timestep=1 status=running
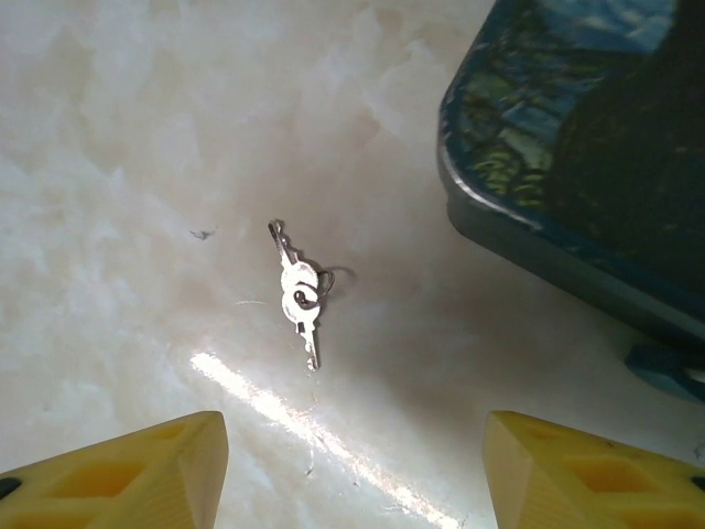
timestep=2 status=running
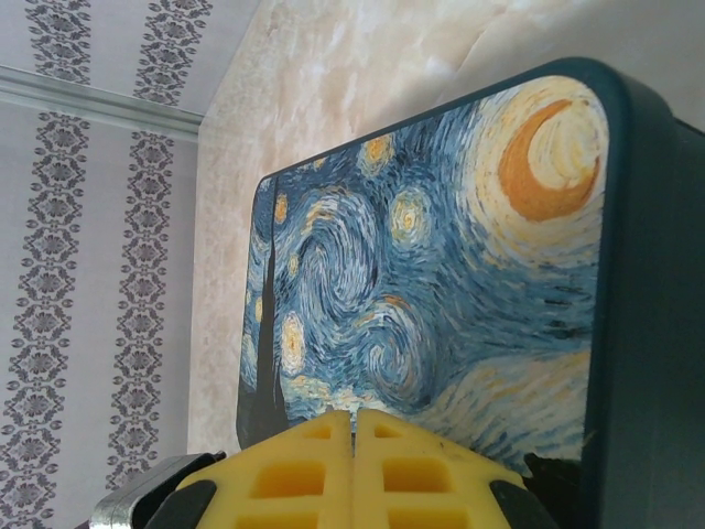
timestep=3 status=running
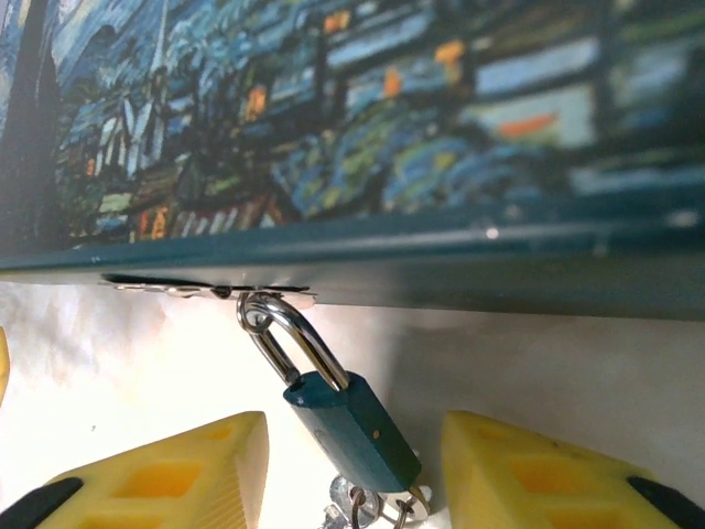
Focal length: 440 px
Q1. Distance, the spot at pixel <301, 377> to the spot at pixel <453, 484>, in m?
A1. 0.04 m.

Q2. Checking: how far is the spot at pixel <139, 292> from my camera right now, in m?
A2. 0.20 m.

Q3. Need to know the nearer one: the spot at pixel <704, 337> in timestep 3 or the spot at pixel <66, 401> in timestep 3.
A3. The spot at pixel <704, 337> in timestep 3.

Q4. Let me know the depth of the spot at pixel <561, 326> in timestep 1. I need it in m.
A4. 0.14 m.

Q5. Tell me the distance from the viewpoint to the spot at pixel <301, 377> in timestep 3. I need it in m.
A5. 0.09 m.

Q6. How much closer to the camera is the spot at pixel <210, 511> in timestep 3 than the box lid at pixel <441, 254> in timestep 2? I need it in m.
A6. 0.03 m.

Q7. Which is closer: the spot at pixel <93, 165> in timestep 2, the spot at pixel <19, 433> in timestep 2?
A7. The spot at pixel <19, 433> in timestep 2.

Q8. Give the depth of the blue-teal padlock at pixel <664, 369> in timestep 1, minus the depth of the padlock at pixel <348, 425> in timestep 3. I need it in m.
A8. 0.03 m.

